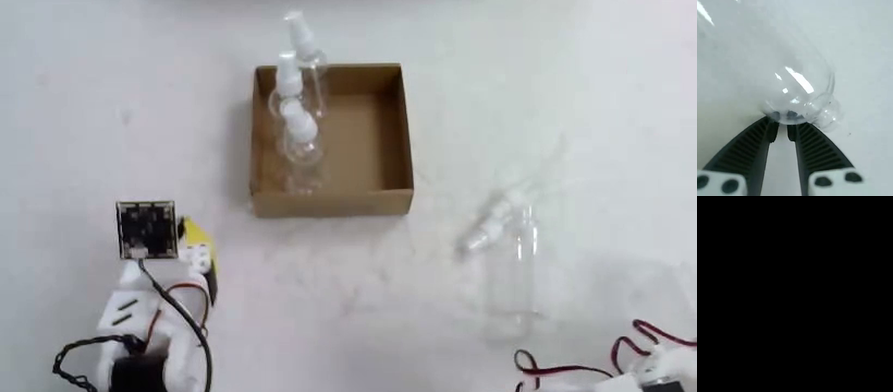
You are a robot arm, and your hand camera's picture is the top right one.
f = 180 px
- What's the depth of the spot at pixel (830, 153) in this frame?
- 0.095 metres
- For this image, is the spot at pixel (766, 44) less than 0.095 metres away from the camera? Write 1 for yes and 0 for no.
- 0
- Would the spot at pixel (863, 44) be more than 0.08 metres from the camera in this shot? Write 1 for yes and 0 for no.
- 1
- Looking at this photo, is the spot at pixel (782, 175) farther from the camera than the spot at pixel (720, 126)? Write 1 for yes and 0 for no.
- 1
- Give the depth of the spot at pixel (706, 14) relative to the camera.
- 0.117 metres
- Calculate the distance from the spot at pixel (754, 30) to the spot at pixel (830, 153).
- 0.094 metres
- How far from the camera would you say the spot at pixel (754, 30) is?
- 0.128 metres
